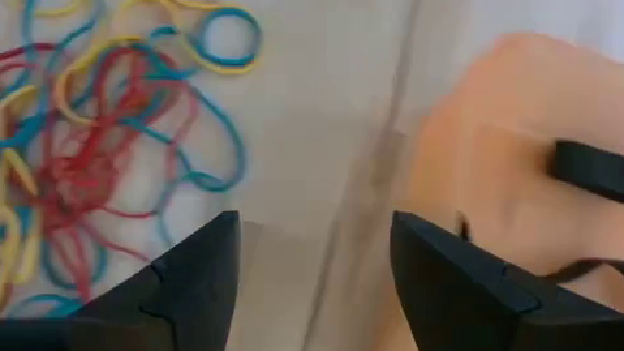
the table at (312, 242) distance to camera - 0.201m
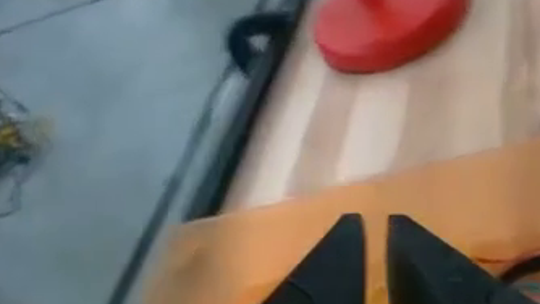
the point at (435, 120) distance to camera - 0.367m
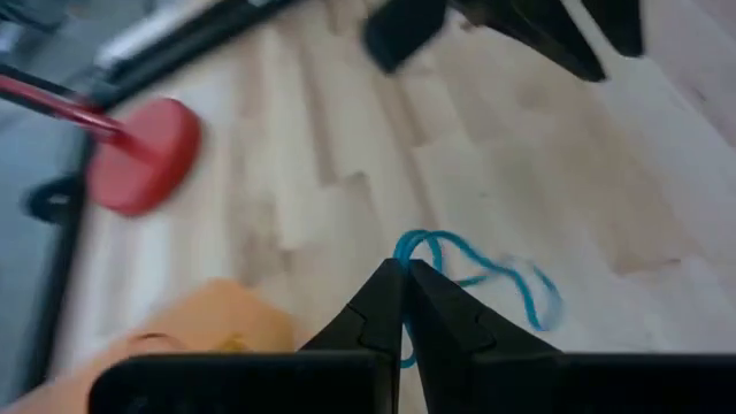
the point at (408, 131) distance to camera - 0.308m
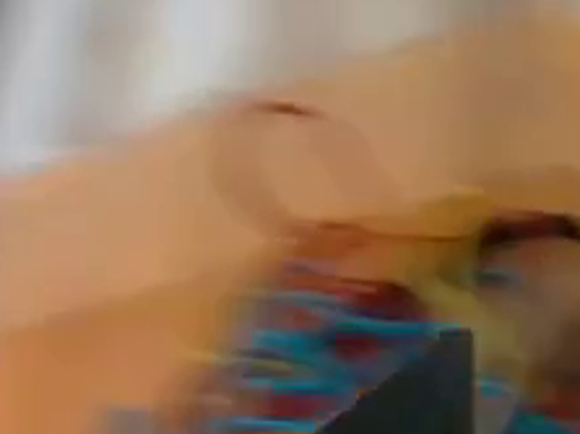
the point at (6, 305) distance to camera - 0.313m
